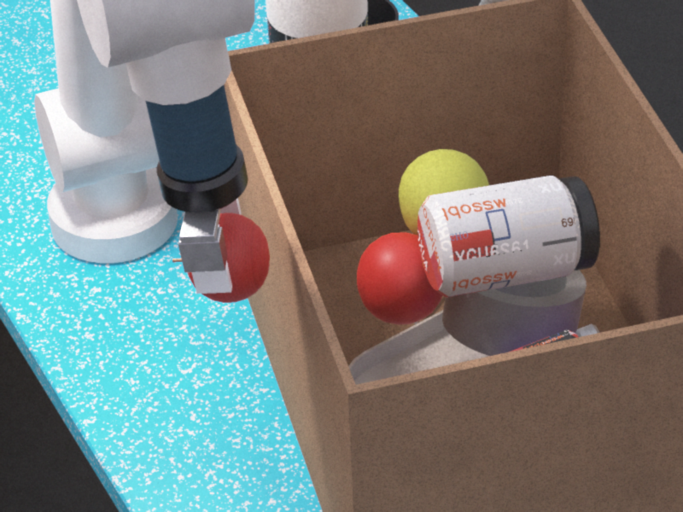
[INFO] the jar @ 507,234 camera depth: 4.6 ft.
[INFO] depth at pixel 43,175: 5.9 ft.
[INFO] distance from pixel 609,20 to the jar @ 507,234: 7.3 ft.
